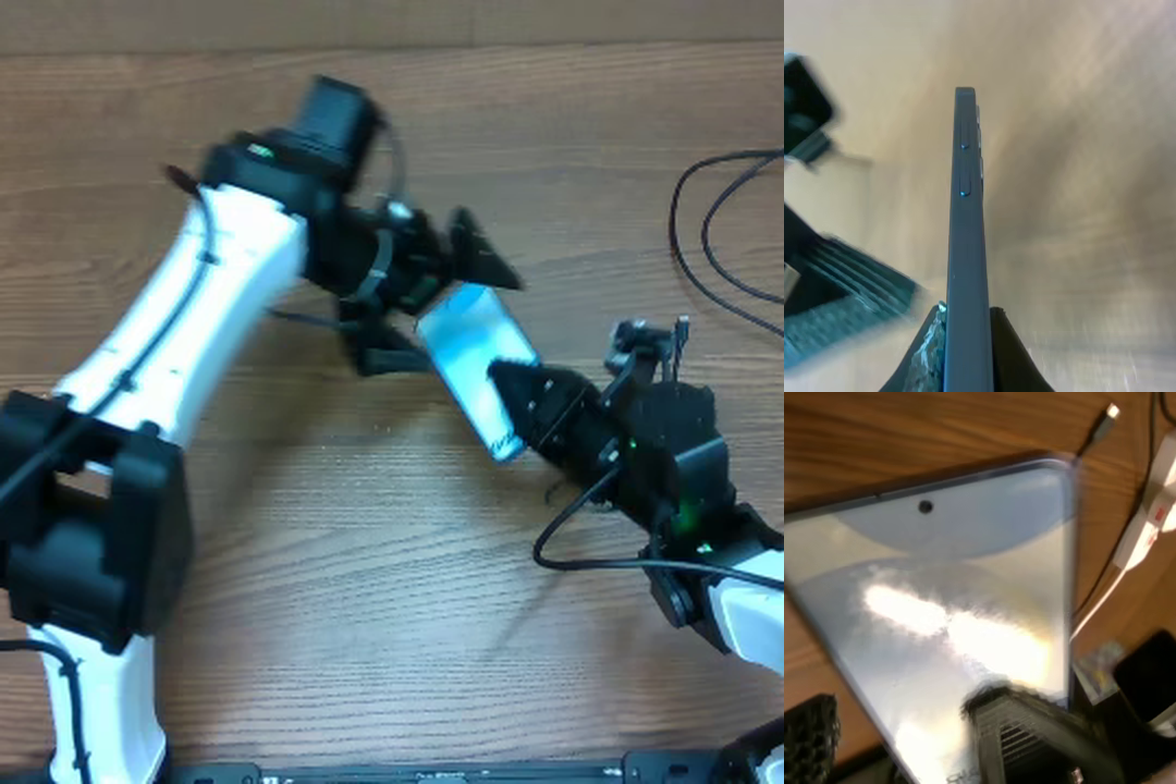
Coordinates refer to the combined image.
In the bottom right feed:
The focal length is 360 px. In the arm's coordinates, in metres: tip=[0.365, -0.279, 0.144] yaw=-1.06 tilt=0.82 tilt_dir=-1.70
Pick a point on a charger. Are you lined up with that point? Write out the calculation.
Charger: pixel (1110, 414)
Spot straight below the gripper: (801, 462)
Offset right in the image ≈ 0.232 m
Offset up in the image ≈ -0.045 m (measured parallel to the ground, though from here the point appears above the landing spot)
Image right, in the arm's axes = (cos(yaw), sin(yaw)) = (cos(-1.06), sin(-1.06)) = (0.489, -0.872)
Image up, in the arm's axes = (-sin(yaw), cos(yaw)) = (0.872, 0.489)
Move = offset right × image right + offset up × image up = 0.232 × (0.489, -0.872) + (-0.045) × (0.872, 0.489) = (0.074, -0.224) m
Target = tip + move = (0.365, -0.279) + (0.074, -0.224) = (0.439, -0.503) m
Length of the move = √(0.074² + (-0.224)²) = 0.236 m
Lined up (within 0.02 m)? 0.236 ≥ 0.02, so no
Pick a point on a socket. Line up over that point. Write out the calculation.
Socket: pixel (1166, 492)
Spot straight below the gripper: (801, 462)
Offset right in the image ≈ 0.336 m
Offset up in the image ≈ -0.157 m
Image right, in the arm's axes = (cos(yaw), sin(yaw)) = (cos(-1.06), sin(-1.06)) = (0.489, -0.872)
Image up, in the arm's axes = (-sin(yaw), cos(yaw)) = (0.872, 0.489)
Move = offset right × image right + offset up × image up = 0.336 × (0.489, -0.872) + (-0.157) × (0.872, 0.489) = (0.027, -0.370) m
Target = tip + move = (0.365, -0.279) + (0.027, -0.370) = (0.392, -0.649) m
Length of the move = √(0.027² + (-0.370)²) = 0.371 m
Lined up before moving (within 0.02 m)? 0.371 ≥ 0.02, so no
